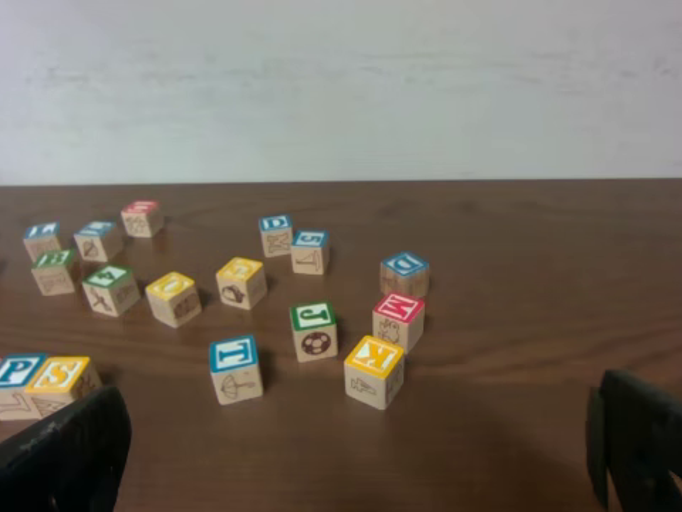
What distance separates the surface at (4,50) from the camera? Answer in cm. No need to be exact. 57 cm
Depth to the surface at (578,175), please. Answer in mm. 604 mm
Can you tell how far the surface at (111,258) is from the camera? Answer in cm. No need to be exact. 48 cm
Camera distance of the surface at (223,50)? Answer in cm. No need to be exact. 55 cm
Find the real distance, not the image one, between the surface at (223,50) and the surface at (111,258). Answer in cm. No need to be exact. 28 cm
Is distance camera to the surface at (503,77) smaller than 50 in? yes
